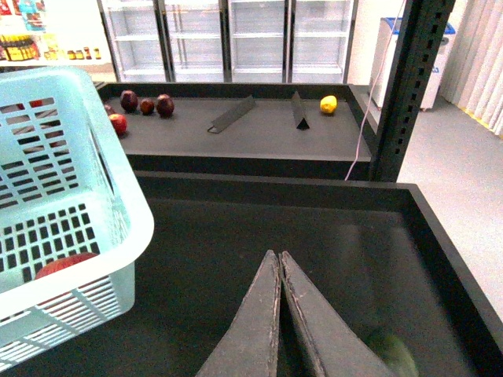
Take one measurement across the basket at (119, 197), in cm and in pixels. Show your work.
Actual size ≈ 30.6 cm
Edges: (77, 68), (77, 335)
Size in pixels = 335 - 68 = 267 px
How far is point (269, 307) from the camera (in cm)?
7.3
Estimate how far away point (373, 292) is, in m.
0.565
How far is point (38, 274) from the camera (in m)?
0.320
